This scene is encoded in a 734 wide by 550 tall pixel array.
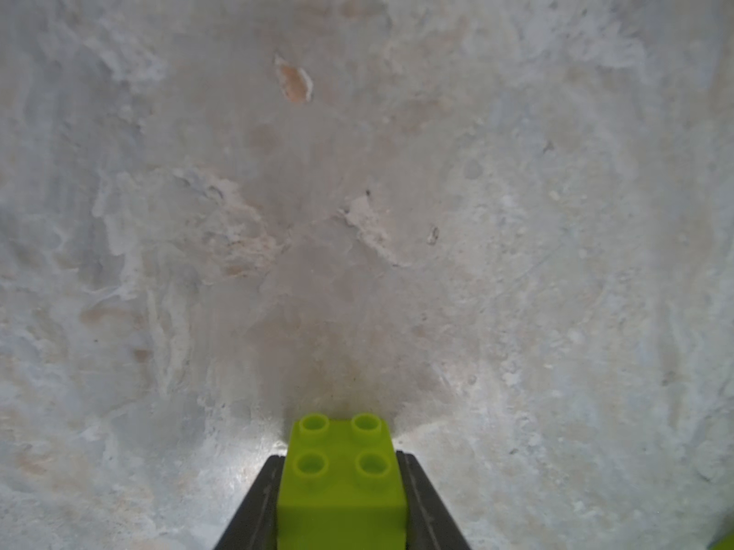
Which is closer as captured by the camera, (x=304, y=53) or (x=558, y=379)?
(x=304, y=53)

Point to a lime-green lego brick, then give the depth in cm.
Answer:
(341, 475), 7.9 cm

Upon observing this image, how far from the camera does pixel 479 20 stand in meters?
0.086

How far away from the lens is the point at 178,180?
0.082m

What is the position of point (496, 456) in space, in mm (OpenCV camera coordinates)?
(45, 60, 112)

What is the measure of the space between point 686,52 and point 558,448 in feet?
0.380

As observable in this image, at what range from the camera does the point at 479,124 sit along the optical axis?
91 millimetres

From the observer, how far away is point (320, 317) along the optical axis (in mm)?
95

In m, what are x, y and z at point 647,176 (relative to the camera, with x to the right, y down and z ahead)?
(0.081, -0.026, 0.100)

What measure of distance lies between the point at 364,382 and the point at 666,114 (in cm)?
11.2

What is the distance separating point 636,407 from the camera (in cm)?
11.5

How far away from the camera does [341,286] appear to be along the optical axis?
9.4 centimetres

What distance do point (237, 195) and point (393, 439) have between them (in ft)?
0.293

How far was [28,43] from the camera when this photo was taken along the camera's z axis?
0.072 m

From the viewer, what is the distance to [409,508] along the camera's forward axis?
71 millimetres

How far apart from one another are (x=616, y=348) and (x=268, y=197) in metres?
0.120

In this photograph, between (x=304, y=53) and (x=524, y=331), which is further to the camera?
(x=524, y=331)

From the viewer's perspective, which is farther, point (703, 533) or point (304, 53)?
point (703, 533)
